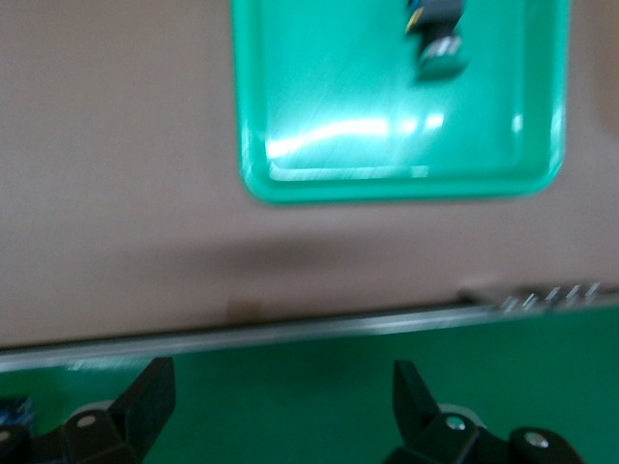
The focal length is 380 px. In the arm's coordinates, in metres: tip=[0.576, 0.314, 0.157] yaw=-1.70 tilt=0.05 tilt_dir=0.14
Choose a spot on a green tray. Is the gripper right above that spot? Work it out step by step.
Green tray: pixel (340, 123)
Spot straight below the gripper: (300, 289)
Error right in the image ≈ 0.036 m
Error up in the image ≈ 0.141 m
Image right, in the arm's axes = (cos(yaw), sin(yaw)) = (cos(-1.70), sin(-1.70)) = (-0.129, -0.992)
Image up, in the arm's axes = (-sin(yaw), cos(yaw)) = (0.992, -0.129)
Move = error right × image right + error up × image up = 0.036 × (-0.129, -0.992) + 0.141 × (0.992, -0.129) = (0.135, -0.054) m
Target = tip + move = (0.576, 0.314) + (0.135, -0.054) = (0.711, 0.260) m
Distance to move = √(0.135² + (-0.054)²) = 0.145 m
Lined up (within 0.02 m)? 0.145 ≥ 0.02, so no
